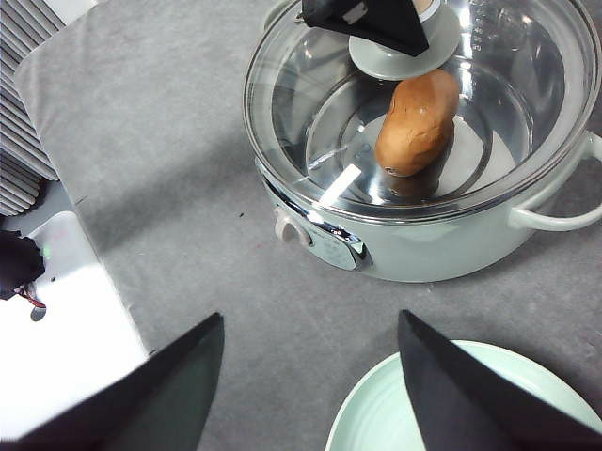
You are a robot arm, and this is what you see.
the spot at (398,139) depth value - 32.6 centimetres
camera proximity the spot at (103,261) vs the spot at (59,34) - the spot at (103,261)
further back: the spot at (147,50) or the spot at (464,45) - the spot at (147,50)
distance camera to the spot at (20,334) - 45.7 centimetres
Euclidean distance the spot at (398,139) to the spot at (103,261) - 33.9 centimetres
